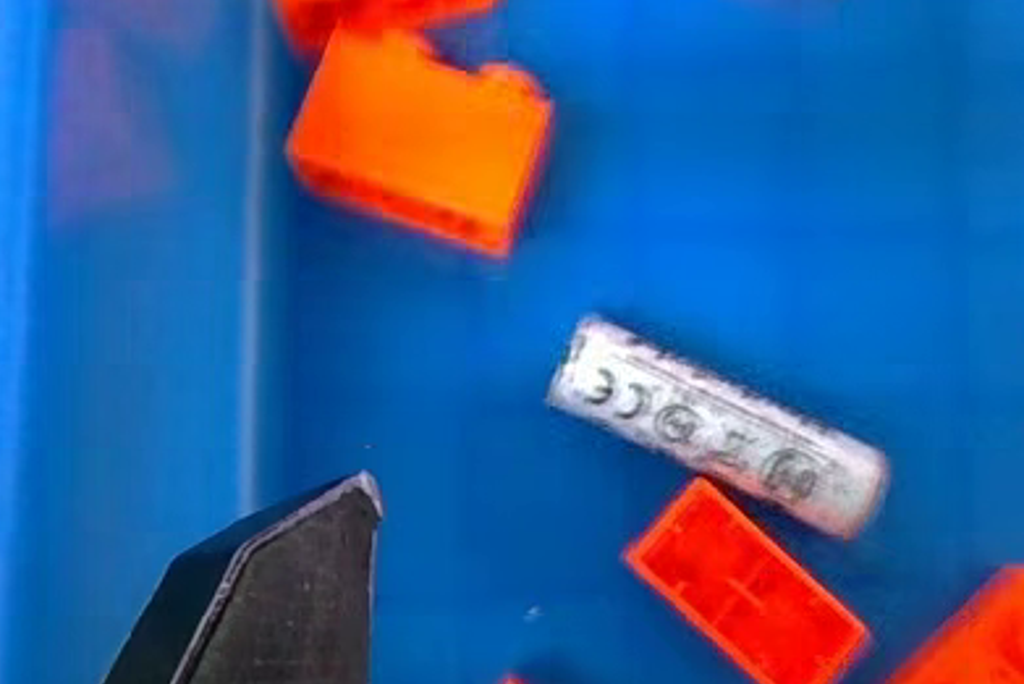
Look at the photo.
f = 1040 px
> how long the battery at [716, 428] in real life
Options: 3 cm | 1 cm | 5 cm | 9 cm
5 cm
> The battery at [716, 428] — depth?
Options: 7 cm | 14 cm
14 cm
